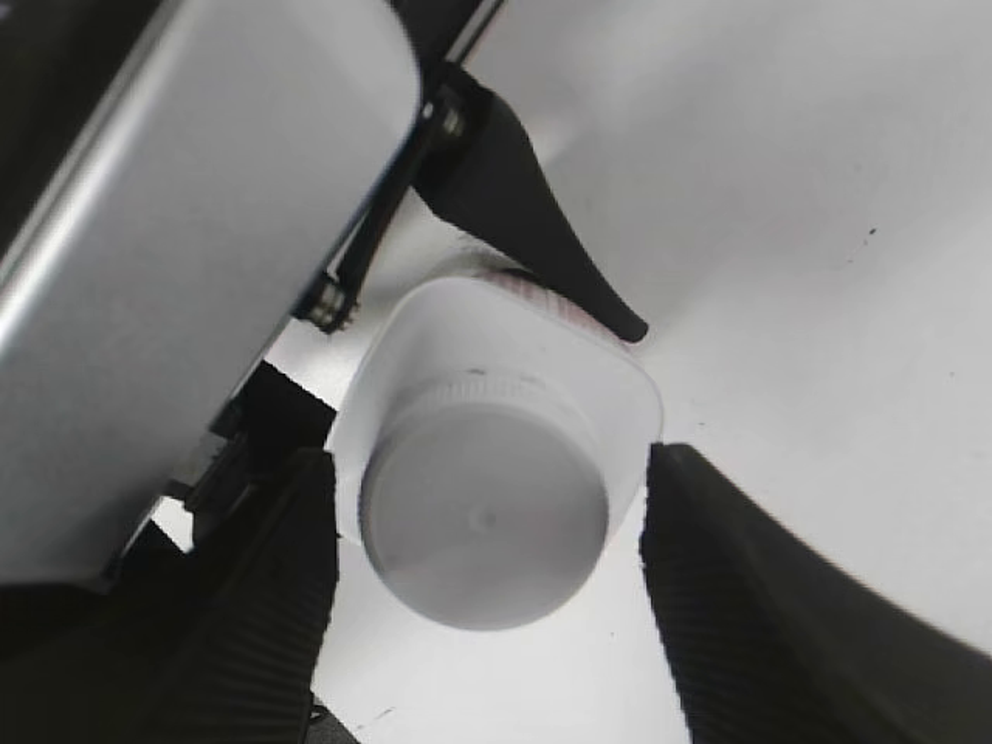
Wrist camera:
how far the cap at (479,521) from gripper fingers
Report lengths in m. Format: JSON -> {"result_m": 0.004}
